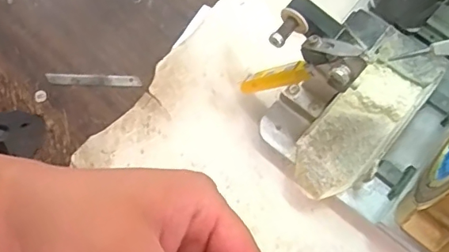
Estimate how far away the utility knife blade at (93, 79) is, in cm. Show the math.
Opposite edges: (46, 78), (141, 81)
Real size ≈ 8.2 cm
Size in the image = √((141 - 46)² + (81 - 78)²) = 95 px
Focal length ≈ 500 px
Distance = focal length × real size / size in the image = 500 × 8.2 / 95 = 43.2 cm
